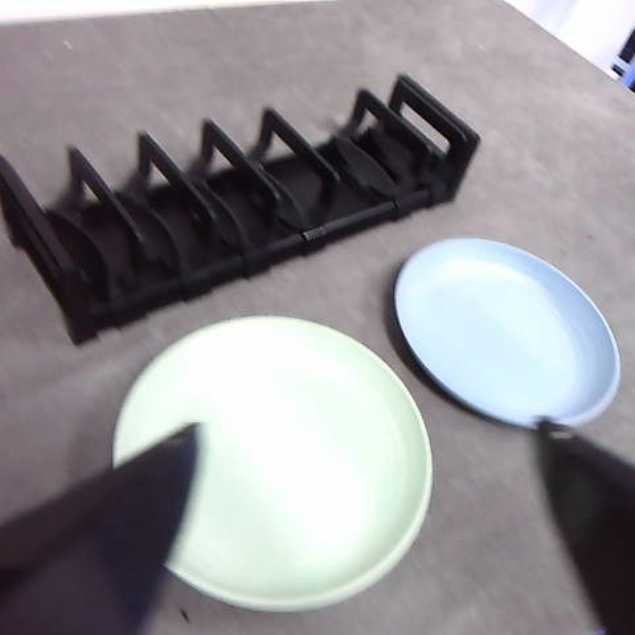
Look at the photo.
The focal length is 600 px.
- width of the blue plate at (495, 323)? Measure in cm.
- 20.4 cm or so.
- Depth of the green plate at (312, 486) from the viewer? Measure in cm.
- About 39.4 cm.
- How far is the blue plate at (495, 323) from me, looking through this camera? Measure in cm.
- Looks like 53.9 cm.
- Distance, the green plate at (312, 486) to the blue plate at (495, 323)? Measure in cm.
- Estimated: 23.4 cm.
